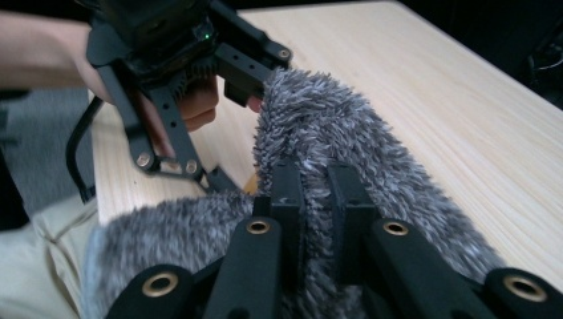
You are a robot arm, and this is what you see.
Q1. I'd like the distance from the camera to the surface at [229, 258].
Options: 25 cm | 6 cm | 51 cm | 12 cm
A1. 6 cm

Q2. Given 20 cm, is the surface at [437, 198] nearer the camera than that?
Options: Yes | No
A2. Yes

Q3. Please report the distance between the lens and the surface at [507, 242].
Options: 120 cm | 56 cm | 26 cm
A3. 26 cm

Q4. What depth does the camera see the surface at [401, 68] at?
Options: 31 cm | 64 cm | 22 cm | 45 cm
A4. 45 cm

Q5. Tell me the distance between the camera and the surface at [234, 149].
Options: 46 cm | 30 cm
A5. 30 cm

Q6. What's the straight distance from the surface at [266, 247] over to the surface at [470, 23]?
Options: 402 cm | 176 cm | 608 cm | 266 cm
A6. 176 cm

